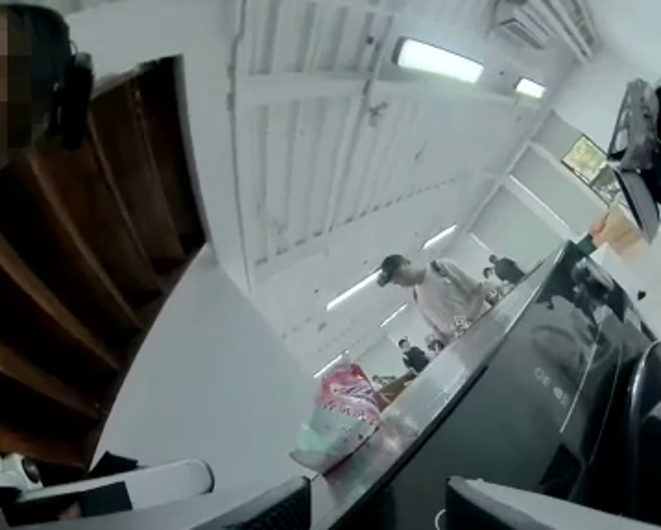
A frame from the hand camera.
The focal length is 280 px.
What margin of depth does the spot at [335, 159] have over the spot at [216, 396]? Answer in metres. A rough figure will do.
About 1.1 meters further away.

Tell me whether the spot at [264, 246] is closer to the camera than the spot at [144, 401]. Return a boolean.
false

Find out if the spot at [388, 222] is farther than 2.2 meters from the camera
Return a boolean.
true

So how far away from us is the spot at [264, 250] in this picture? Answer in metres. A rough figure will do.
Roughly 2.9 meters from the viewpoint.

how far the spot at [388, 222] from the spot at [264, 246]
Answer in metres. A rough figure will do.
Approximately 2.1 meters.

